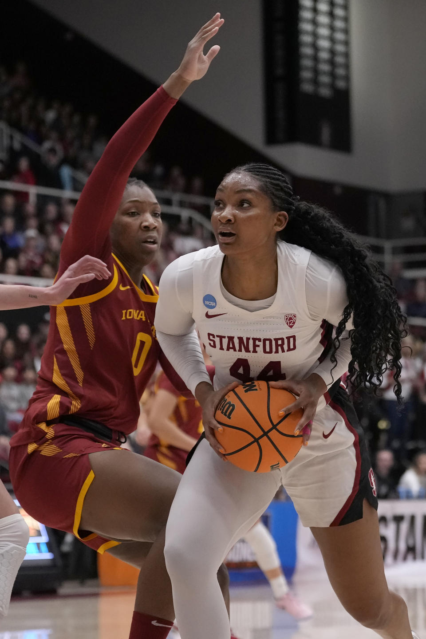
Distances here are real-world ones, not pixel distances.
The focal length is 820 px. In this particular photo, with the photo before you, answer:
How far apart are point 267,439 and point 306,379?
1.03 ft

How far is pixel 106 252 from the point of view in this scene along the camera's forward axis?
3381mm

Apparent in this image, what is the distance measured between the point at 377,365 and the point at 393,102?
18692mm

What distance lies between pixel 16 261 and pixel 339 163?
34.2ft

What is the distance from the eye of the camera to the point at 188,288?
10.1 feet

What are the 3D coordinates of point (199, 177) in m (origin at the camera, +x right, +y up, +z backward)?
(-0.30, 3.13, -18.11)

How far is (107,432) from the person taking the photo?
3281 millimetres

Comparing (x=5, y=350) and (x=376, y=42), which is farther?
(x=376, y=42)

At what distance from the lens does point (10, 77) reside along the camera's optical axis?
51.5 feet

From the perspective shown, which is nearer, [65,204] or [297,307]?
[297,307]

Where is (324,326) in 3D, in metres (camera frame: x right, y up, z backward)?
(0.44, -0.03, -3.22)

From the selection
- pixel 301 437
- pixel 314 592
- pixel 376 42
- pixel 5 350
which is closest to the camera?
pixel 301 437

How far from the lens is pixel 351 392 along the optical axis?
343cm

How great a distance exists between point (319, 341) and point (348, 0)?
18.2 meters

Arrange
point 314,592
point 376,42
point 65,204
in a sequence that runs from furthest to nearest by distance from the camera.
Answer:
point 376,42 → point 65,204 → point 314,592

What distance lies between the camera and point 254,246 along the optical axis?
297 centimetres

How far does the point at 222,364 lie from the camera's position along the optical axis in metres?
3.19

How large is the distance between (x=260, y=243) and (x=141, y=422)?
3959mm

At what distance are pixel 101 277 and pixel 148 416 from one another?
274 centimetres

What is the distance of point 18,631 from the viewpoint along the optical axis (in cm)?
542

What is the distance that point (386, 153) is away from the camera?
67.4 feet

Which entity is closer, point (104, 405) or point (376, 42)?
point (104, 405)

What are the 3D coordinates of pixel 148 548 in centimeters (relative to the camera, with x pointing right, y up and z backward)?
(-26, -93, -333)
